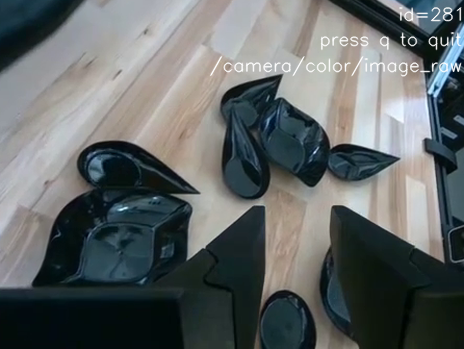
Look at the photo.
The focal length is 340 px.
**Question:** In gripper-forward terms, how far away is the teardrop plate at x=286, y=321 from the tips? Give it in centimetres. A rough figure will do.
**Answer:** 11

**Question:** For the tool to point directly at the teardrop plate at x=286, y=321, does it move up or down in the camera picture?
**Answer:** down

